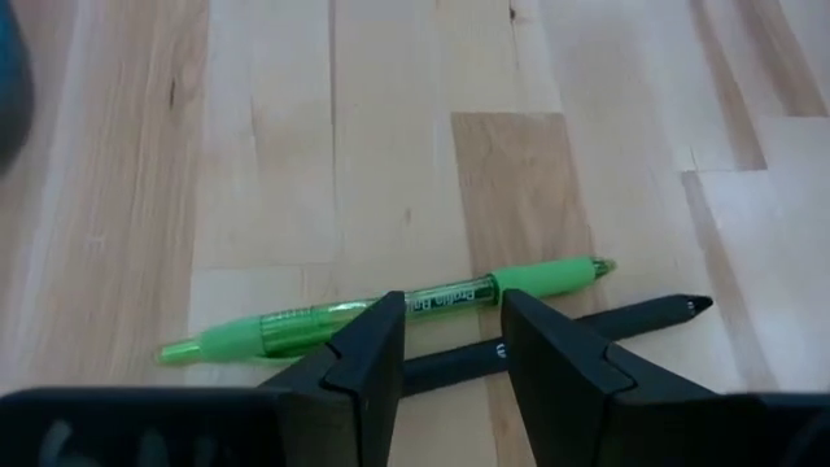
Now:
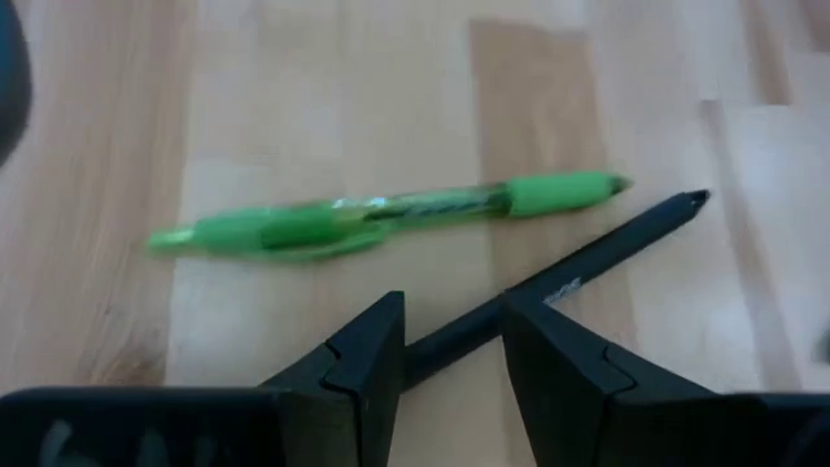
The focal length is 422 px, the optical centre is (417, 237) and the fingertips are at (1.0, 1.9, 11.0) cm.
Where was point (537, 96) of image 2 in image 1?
[520, 184]
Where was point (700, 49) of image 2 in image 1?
[675, 122]
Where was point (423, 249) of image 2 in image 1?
[418, 345]
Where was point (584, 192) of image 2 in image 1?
[568, 276]
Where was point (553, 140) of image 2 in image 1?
[538, 228]
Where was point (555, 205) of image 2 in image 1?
[541, 291]
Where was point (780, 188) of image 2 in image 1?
[764, 254]
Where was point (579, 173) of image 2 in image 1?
[564, 259]
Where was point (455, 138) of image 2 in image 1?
[444, 233]
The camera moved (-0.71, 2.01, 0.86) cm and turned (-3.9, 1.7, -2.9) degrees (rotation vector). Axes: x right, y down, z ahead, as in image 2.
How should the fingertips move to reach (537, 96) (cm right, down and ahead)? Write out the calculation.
Match in image 1: (520, 184)
Lens distortion: small
Corrected for the turn = (520, 184) rotated by (3.9, -1.7, 2.9) degrees = (511, 160)
Parallax in y = 160 - 96 = 64 px
Pixels from centre = 160 - 237 = -77 px
Depth = (focal length · move down - pixels from centre · move ahead) / parallax = (422 · 2.01 - (-77) · 0.86) / 64 = (848.22 - (-66.22)) / 64 = 914.44 / 64 = 14.3 cm
Right of the camera = (x - centre x) · depth / focal length = (537 - 417) · 14.3 / 422 = 4.1 cm
Down from the camera = (y - centre y) · depth / focal length = (96 - 237) · 14.3 / 422 = -4.8 cm
Offset = (right, down, depth) - fingertips = (4.1, -4.8, 14.3) - (1.0, 1.9, 11.0) = (3.1, -6.7, 3.3) cm
Between the fingers? no
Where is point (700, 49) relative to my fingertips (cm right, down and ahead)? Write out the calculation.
Match in image 1: (675, 122)
Lens distortion: small
Corrected for the turn = (675, 122) rotated by (3.9, -1.7, 2.9) degrees = (669, 106)
Parallax in y = 106 - 49 = 57 px
Pixels from centre = 106 - 237 = -131 px
Depth = (focal length · move down - pixels from centre · move ahead) / parallax = (422 · 2.01 - (-131) · 0.86) / 57 = (848.22 - (-112.66)) / 57 = 960.88 / 57 = 16.9 cm
Right of the camera ≈ 11.5 cm
Down from the camera ≈ -7.6 cm
Offset = (right, down, depth) - fingertips = (11.5, -7.6, 16.9) - (1.0, 1.9, 11.0) = (10.5, -9.5, 5.9) cm
Between the fingers? no
